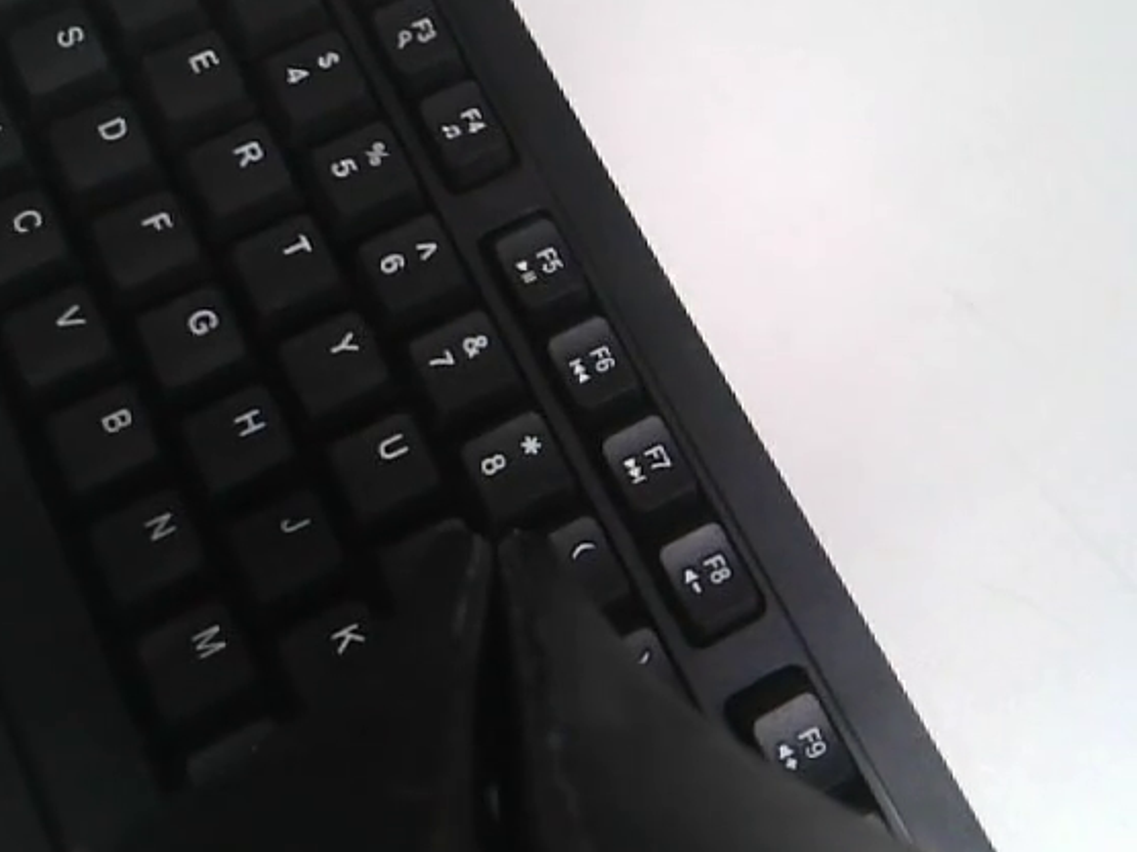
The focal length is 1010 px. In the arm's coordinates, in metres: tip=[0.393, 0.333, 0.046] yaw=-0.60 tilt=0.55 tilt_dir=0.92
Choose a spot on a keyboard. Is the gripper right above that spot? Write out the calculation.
Keyboard: pixel (242, 275)
Where the gripper would land: (478, 640)
Error right in the picture ≈ -0.040 m
Error up in the picture ≈ 0.058 m
Picture right, in the arm's axes = (cos(yaw), sin(yaw)) = (cos(-0.60), sin(-0.60)) = (0.825, -0.565)
Picture up, in the arm's axes = (-sin(yaw), cos(yaw)) = (0.565, 0.825)
Move = error right × picture right + error up × picture up = -0.040 × (0.825, -0.565) + 0.058 × (0.565, 0.825) = (0.000, 0.070) m
New position = tip + move = (0.393, 0.333) + (0.000, 0.070) = (0.393, 0.403) m
Length of the move = √(0.000² + 0.070²) = 0.070 m
Lined up (within 0.02 m)? 0.070 ≥ 0.02, so no
